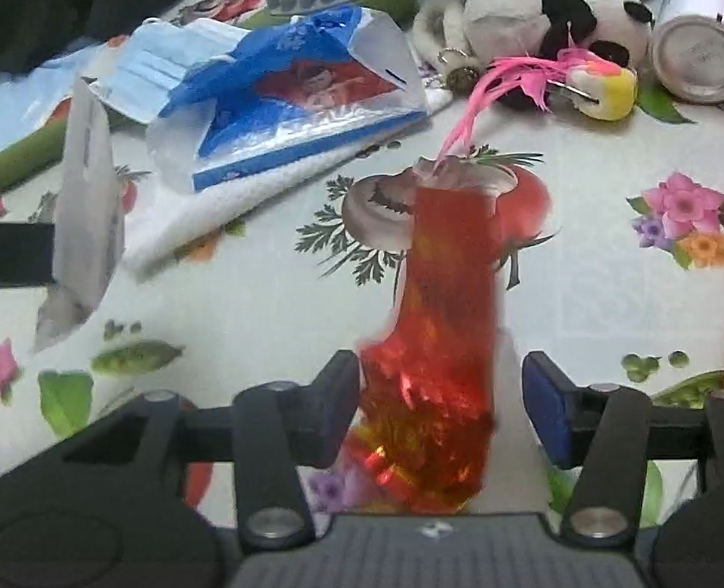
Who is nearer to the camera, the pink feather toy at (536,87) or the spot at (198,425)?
the spot at (198,425)

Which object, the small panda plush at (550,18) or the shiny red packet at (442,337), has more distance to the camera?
the small panda plush

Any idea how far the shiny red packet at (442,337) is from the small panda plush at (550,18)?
200 mm

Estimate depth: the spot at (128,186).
348 mm

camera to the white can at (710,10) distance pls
213 mm

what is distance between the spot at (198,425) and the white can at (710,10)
289 mm

